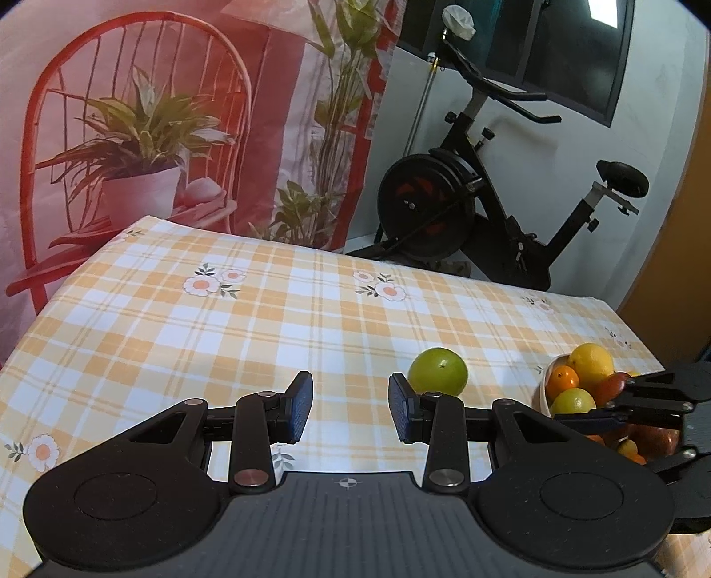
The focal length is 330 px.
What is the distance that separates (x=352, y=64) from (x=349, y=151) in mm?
250

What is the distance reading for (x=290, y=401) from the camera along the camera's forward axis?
4.09 inches

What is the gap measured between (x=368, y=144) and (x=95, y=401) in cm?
93.6

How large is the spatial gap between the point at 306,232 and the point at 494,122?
108.3 centimetres

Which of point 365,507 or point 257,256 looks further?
point 257,256

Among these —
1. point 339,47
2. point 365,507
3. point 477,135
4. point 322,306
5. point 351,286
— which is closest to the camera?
point 365,507

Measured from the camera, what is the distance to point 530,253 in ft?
3.643

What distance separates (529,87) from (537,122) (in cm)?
28.9

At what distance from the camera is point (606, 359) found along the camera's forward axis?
0.866ft

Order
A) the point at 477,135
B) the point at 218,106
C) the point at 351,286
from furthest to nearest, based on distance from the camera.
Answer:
the point at 477,135 > the point at 218,106 > the point at 351,286

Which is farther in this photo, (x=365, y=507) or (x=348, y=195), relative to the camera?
(x=348, y=195)

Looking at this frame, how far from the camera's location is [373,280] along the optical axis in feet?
1.312

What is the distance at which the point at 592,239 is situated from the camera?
1117 mm

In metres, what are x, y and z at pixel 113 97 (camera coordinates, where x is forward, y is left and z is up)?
(0.287, 0.304, 0.265)

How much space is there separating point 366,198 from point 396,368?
1365mm

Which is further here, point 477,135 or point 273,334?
point 477,135

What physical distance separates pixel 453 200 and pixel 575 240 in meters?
0.585

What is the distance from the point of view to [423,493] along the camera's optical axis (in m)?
0.057

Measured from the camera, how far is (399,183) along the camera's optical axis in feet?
4.536

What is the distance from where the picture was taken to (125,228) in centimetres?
41.6

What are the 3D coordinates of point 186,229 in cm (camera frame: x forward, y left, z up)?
(41.9, 22.5, 10.1)

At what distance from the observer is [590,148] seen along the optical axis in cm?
99.8

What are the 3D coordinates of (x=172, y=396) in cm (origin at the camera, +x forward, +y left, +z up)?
(20.5, 12.4, -6.7)
